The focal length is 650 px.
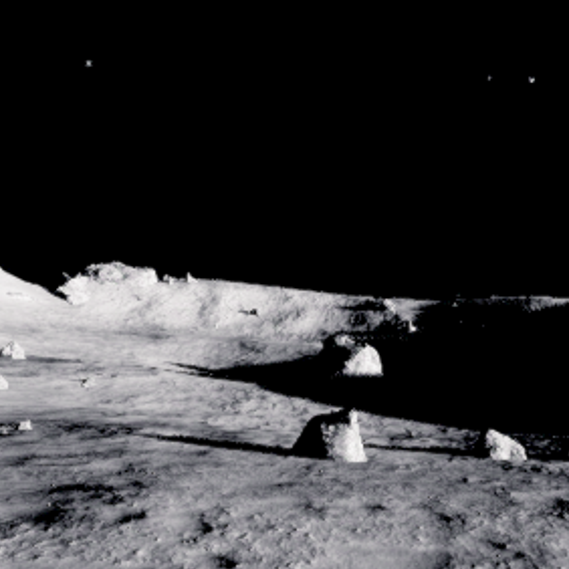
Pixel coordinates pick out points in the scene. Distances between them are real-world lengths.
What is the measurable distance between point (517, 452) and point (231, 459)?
972 cm

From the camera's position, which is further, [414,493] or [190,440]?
[190,440]

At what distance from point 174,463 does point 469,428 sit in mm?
22453

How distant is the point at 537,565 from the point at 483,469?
27.0 feet

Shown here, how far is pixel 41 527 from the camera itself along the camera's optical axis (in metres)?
7.62

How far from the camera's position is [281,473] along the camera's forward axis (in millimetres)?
13097

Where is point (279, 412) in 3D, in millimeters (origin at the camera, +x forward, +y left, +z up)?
(33036, 367, -6862)

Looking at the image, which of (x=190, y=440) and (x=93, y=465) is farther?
(x=190, y=440)

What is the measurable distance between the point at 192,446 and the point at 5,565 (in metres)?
9.94

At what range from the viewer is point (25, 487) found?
31.7ft

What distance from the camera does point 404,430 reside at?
98.9 ft

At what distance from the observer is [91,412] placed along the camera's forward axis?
912 inches

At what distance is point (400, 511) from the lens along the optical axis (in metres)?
10.4

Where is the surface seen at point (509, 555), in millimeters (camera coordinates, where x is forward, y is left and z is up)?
(8651, -2975, -3700)

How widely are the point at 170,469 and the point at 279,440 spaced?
767 centimetres

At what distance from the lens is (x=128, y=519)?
837 centimetres

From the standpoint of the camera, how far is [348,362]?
41.2 meters

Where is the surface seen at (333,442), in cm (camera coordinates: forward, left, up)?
(1568, -116, -399)

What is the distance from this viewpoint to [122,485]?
34.3ft

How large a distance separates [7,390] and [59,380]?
20.7 feet
